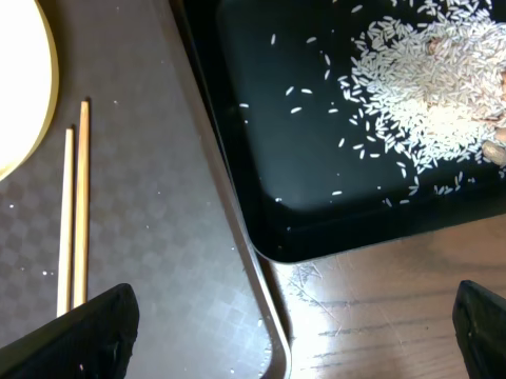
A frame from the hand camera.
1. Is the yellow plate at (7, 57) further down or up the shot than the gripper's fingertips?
up
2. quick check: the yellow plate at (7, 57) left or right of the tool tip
left
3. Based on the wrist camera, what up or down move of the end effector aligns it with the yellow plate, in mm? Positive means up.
56
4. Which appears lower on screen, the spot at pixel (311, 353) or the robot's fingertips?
the spot at pixel (311, 353)
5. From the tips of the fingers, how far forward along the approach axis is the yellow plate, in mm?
176
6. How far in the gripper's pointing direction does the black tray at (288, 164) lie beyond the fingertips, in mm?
153
